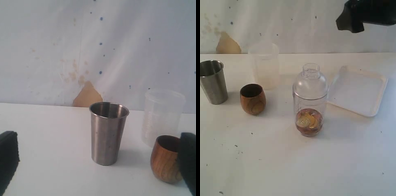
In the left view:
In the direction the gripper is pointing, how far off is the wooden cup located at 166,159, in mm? That'd be 216 millimeters.
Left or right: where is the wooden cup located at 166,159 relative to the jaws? Confirmed: right.
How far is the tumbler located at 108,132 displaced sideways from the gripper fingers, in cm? Looks like 2.6 centimeters to the right.
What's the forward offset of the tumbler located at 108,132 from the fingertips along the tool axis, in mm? Still 254 millimeters.
